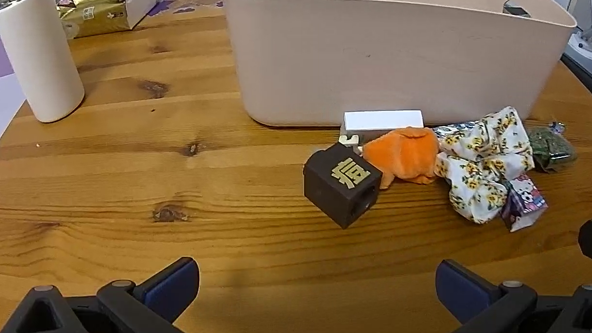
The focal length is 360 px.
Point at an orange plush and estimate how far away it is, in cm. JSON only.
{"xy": [402, 153], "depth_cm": 23.5}
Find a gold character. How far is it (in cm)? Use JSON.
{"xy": [351, 171], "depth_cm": 22.2}
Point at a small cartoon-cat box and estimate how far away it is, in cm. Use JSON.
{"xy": [525, 203], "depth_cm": 21.8}
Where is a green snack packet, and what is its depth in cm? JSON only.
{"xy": [553, 145], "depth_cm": 25.5}
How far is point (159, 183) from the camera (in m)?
0.250
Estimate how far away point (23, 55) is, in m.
0.235
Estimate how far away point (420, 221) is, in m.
0.236
